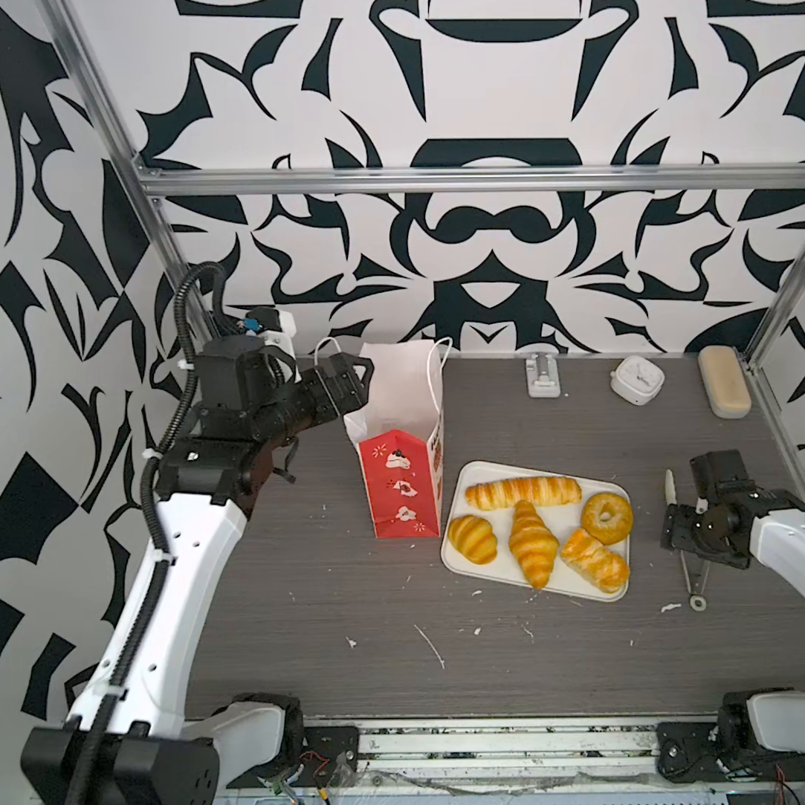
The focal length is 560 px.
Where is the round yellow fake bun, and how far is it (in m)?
(474, 538), 0.908 m
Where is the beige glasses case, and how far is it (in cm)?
(727, 391), 112.5 cm
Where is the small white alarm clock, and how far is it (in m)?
(636, 378), 1.153 m
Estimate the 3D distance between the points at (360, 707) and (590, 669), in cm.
33.7
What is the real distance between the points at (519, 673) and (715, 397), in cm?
66.3
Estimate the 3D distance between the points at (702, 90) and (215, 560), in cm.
93.0
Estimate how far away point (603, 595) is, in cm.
88.5
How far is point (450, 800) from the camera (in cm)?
72.1
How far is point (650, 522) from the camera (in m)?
0.974
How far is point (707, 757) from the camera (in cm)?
74.5
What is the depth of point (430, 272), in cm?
111.9
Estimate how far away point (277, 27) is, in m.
0.787
